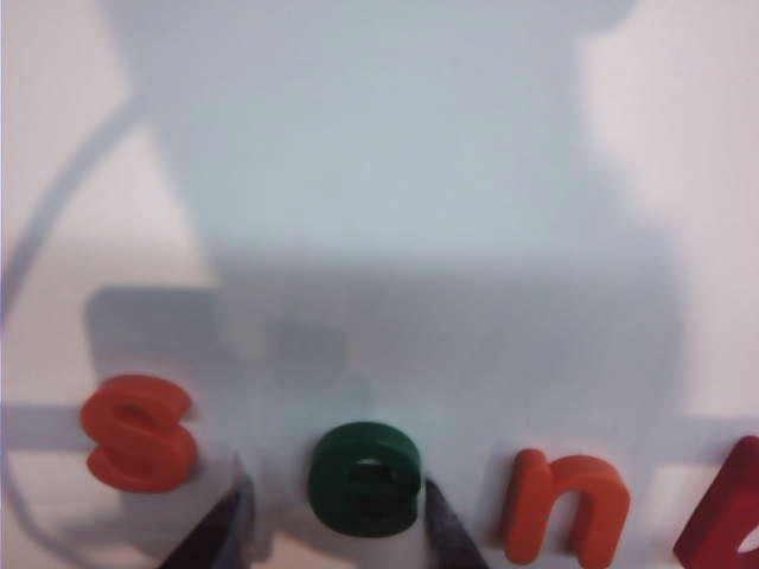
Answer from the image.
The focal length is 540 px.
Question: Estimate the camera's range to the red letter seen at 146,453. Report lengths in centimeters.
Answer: 10.4 centimeters

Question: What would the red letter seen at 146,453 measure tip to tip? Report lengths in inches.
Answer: 0.9 inches

